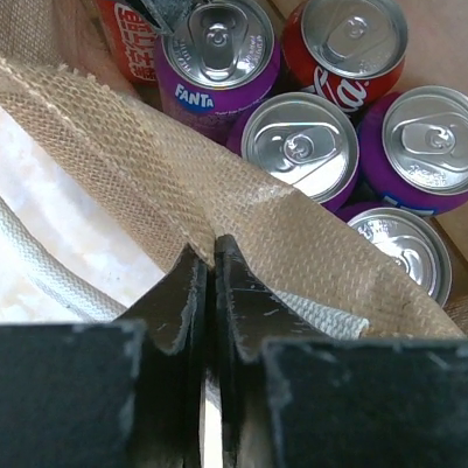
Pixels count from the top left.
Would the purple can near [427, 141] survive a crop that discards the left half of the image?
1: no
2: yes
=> 2
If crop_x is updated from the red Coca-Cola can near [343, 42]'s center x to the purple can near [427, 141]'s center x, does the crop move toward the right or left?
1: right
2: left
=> 1
